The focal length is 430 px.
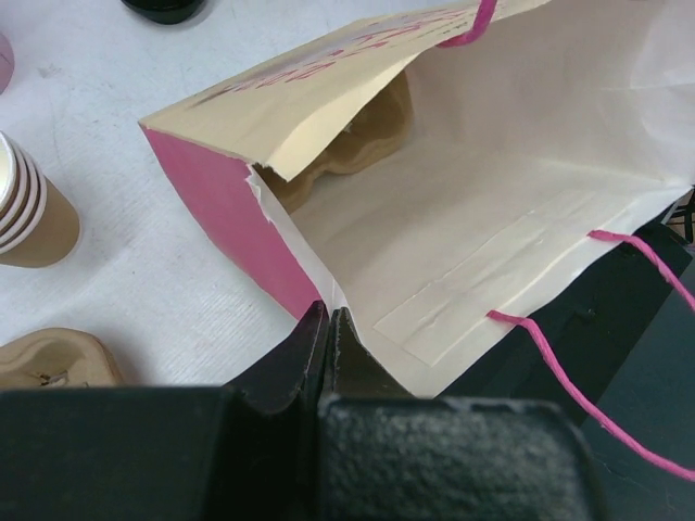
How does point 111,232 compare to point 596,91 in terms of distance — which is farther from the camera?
point 111,232

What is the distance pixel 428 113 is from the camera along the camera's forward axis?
0.354 meters

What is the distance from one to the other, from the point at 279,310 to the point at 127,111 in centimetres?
23.7

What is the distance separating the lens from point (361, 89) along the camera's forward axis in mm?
110

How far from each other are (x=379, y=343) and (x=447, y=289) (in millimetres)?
46

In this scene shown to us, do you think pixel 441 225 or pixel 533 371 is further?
pixel 533 371

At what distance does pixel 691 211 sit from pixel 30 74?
2.243 ft

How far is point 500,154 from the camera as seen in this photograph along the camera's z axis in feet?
0.996

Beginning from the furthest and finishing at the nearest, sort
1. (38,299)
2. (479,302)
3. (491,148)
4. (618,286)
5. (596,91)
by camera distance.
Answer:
1. (618,286)
2. (38,299)
3. (491,148)
4. (596,91)
5. (479,302)

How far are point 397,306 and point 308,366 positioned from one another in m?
0.132

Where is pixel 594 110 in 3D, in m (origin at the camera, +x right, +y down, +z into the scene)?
(0.146, -0.091, 0.248)

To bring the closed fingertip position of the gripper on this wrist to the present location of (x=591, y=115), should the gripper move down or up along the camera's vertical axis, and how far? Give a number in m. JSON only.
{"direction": "up", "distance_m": 0.106}

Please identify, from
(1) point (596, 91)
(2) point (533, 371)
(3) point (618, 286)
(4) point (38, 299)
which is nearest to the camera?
(1) point (596, 91)

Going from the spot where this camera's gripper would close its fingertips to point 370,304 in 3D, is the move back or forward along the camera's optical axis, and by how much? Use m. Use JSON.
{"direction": "forward", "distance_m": 0.077}

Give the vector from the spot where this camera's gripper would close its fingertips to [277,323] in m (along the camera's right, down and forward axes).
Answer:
(-0.055, 0.035, 0.231)

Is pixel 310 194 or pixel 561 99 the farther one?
pixel 310 194

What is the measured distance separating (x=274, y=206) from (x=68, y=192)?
33.3 cm

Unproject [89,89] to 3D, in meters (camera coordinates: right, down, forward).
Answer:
(-0.241, -0.166, 0.397)

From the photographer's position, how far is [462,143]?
33.3 centimetres

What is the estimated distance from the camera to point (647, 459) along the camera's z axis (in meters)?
0.400

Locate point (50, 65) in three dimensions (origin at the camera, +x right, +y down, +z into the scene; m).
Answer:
(-0.277, -0.188, 0.396)

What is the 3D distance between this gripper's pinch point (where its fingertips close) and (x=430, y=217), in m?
0.145

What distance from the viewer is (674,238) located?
0.459 meters

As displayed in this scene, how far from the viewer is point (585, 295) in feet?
1.412

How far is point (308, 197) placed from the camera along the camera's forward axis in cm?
36.5

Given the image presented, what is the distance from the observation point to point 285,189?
1.162 feet

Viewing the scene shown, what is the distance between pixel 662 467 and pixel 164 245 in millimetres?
507
